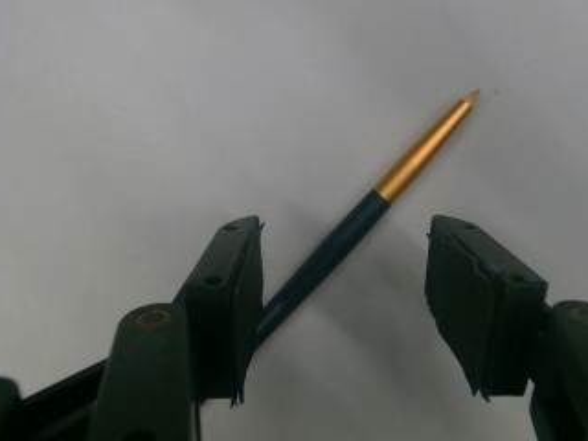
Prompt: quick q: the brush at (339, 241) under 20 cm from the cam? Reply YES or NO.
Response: YES

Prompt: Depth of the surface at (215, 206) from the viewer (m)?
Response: Approximately 0.126 m

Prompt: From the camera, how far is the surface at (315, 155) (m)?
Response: Approximately 0.122 m

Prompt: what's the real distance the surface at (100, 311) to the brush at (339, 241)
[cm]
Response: Approximately 8.1 cm

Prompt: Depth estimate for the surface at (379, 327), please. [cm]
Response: Approximately 12.4 cm

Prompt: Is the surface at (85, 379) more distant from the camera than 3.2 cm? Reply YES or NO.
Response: YES

